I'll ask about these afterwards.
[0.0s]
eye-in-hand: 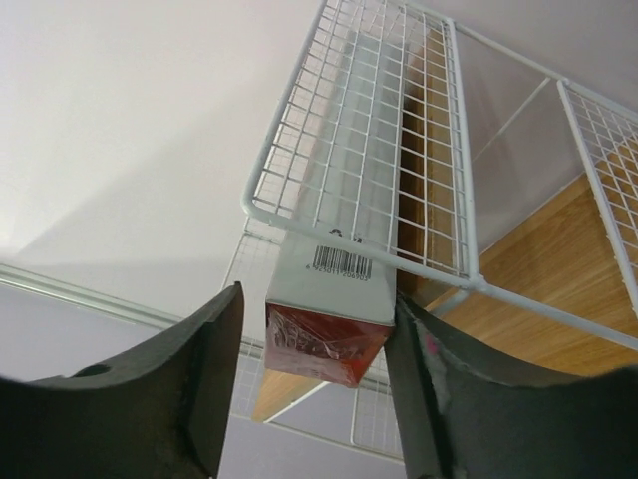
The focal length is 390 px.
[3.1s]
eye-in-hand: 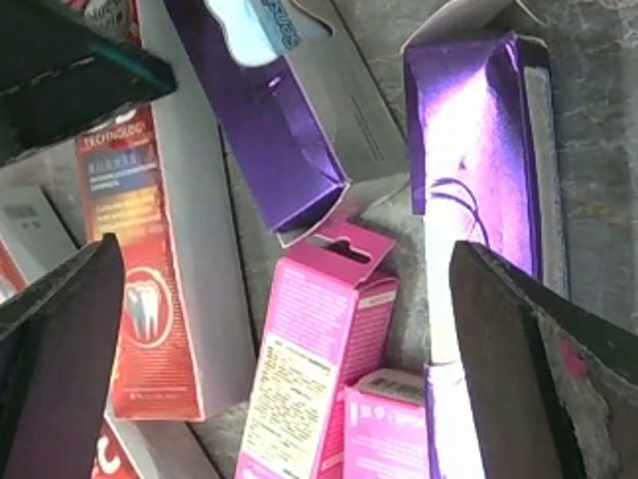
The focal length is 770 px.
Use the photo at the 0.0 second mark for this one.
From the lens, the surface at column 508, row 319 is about 32 cm away.
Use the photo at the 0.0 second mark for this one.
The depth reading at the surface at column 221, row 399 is 11 cm.
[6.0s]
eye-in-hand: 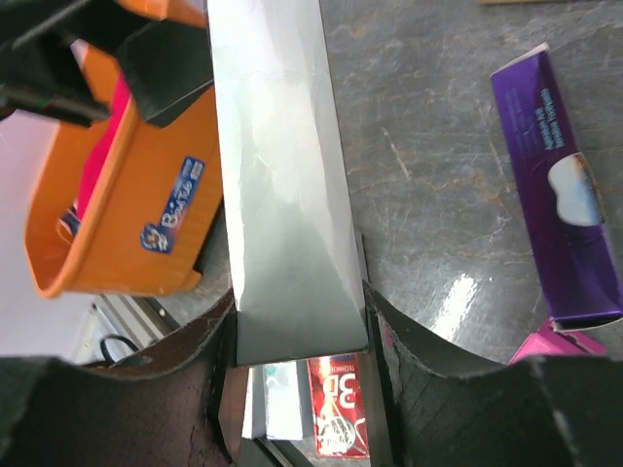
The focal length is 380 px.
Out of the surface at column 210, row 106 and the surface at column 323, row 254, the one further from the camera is the surface at column 210, row 106.
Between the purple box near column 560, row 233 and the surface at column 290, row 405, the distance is 26 cm.
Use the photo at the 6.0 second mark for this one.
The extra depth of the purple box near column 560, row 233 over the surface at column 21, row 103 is 8 cm.
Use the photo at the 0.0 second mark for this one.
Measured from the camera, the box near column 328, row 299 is 12 cm away.
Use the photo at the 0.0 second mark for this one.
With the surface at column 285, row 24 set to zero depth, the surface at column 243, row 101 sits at 6 cm.
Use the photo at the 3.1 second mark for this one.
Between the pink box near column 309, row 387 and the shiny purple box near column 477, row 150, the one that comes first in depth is the shiny purple box.
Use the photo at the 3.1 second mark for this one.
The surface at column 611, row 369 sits 9 cm from the camera.
